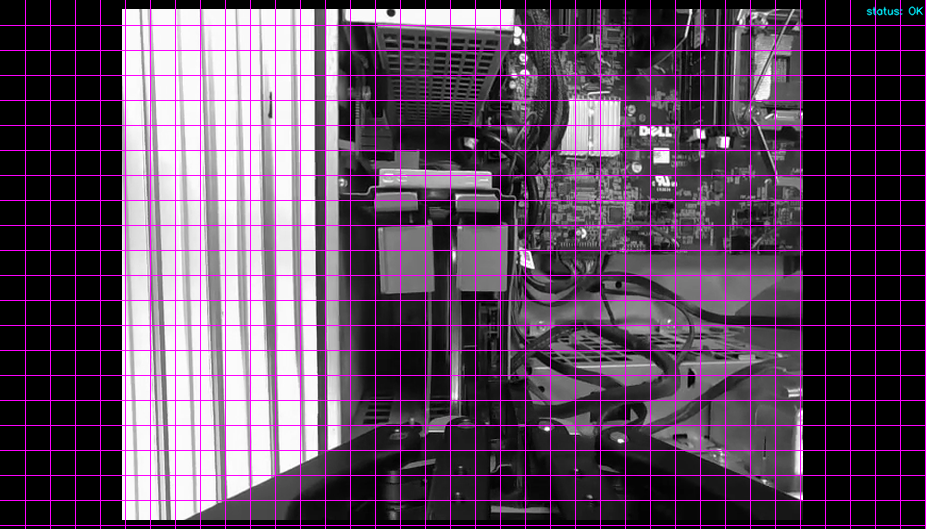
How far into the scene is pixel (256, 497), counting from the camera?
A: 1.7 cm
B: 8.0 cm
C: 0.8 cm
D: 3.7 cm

B

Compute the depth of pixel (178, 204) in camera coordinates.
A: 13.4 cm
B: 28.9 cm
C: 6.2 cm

B

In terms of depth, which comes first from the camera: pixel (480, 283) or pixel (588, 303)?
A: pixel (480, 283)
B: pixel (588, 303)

A

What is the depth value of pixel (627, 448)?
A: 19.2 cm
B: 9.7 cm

B

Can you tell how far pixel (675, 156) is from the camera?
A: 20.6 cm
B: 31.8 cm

B

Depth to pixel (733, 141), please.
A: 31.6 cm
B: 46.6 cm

A

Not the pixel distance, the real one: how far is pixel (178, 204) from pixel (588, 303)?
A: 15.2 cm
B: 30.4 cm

B

